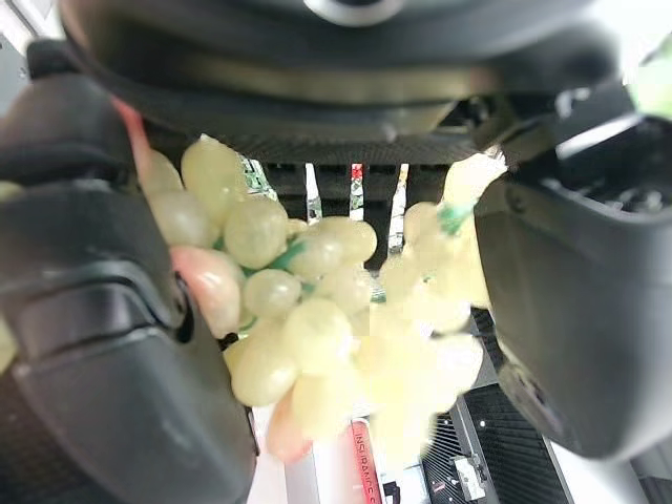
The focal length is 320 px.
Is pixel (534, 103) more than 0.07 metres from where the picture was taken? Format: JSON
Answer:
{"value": false}
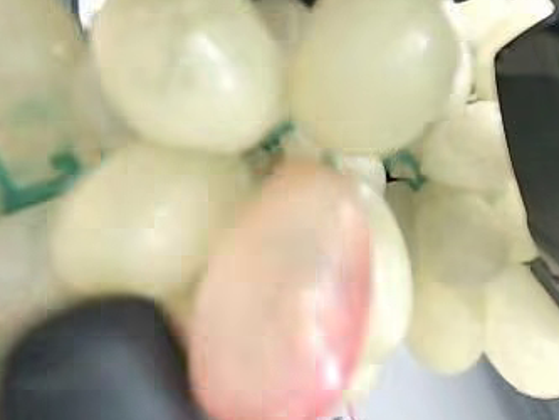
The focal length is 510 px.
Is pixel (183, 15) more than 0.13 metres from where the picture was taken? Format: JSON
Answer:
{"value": false}
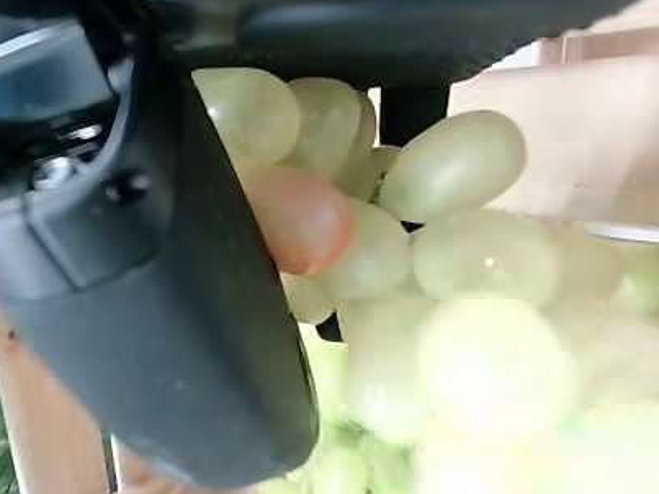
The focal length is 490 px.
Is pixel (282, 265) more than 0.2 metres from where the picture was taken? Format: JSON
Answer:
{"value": false}
